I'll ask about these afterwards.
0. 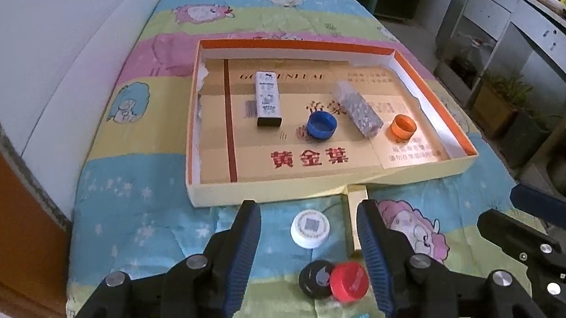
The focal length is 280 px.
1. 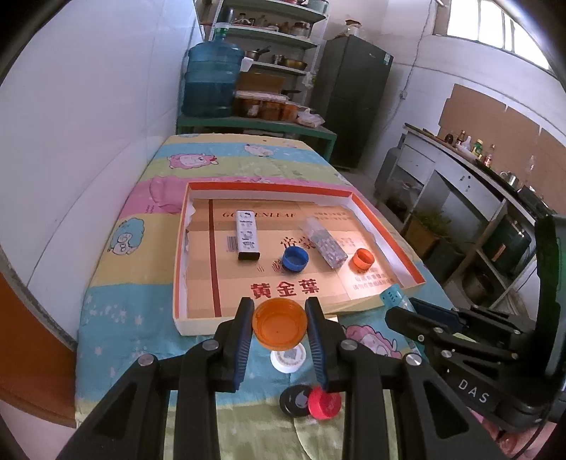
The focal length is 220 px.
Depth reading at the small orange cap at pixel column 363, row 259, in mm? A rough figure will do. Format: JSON {"answer_mm": 290}
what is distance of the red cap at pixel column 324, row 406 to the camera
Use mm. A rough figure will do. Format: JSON {"answer_mm": 131}
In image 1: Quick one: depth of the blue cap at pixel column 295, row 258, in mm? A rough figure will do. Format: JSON {"answer_mm": 262}
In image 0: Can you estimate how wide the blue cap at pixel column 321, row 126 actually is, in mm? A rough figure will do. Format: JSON {"answer_mm": 31}
